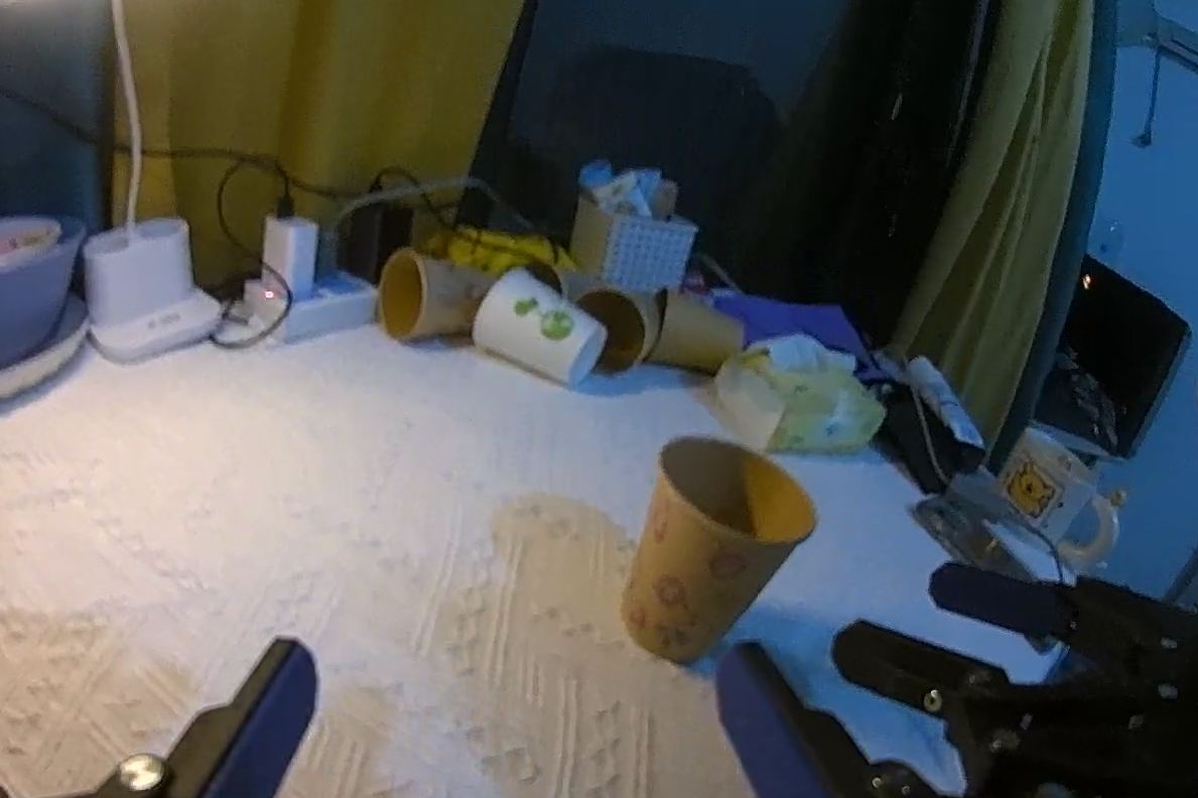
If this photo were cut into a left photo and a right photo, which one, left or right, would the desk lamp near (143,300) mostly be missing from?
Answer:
right
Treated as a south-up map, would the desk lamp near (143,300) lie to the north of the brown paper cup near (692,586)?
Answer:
no
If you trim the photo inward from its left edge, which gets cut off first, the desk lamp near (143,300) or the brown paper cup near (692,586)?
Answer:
the desk lamp
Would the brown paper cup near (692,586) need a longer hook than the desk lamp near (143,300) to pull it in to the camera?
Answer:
no
